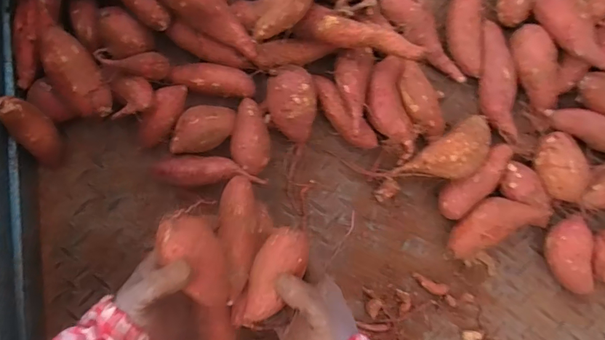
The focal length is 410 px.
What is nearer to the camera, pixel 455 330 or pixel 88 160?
pixel 88 160

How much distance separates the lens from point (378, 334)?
539mm

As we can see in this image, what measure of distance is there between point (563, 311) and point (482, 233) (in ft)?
0.58

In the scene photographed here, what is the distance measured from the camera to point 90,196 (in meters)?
0.50

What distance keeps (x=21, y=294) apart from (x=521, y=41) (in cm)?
67.4

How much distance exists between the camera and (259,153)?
1.584 ft

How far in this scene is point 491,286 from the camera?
574mm

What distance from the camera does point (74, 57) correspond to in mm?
418

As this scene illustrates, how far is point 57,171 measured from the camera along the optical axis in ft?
1.61

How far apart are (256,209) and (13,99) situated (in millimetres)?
281

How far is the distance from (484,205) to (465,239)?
0.05 m

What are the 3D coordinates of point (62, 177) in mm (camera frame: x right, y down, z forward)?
(-306, 10, 491)

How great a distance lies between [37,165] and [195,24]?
265 mm

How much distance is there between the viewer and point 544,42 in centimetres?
54.1

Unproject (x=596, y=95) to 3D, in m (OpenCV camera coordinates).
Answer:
(0.347, -0.090, 0.551)

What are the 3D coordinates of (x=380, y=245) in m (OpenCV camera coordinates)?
(0.096, 0.097, 0.551)

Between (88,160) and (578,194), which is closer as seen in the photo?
(88,160)

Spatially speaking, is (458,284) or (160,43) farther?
(458,284)

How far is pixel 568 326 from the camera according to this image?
0.59 metres

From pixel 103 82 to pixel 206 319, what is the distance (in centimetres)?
28.2

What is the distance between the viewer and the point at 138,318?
0.33m
